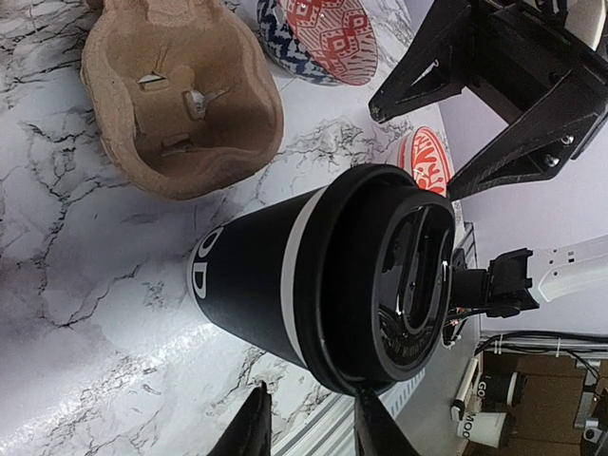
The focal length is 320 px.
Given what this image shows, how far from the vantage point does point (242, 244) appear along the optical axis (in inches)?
5.02

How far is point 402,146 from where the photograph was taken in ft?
0.915

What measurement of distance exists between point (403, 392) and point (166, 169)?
37.1 cm

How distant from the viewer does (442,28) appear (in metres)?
0.123

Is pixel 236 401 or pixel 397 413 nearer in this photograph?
pixel 236 401

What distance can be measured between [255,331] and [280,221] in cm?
4.4

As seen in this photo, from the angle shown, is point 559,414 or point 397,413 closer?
point 397,413

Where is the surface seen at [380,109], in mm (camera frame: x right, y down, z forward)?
(35, -62, 150)

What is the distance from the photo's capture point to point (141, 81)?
0.152 meters

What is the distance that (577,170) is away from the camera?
0.447 meters

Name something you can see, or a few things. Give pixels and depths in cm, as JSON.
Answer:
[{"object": "cup", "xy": [285, 275], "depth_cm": 9.9}]

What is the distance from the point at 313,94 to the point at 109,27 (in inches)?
7.39

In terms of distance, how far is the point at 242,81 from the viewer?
16.4 cm

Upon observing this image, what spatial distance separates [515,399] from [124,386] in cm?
76.6

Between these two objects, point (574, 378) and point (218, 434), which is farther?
point (574, 378)

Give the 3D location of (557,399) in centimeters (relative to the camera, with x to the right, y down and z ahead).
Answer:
(210.0, 140.0, 191.4)

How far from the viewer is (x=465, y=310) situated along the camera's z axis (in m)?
0.449

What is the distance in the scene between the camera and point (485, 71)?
5.83 inches
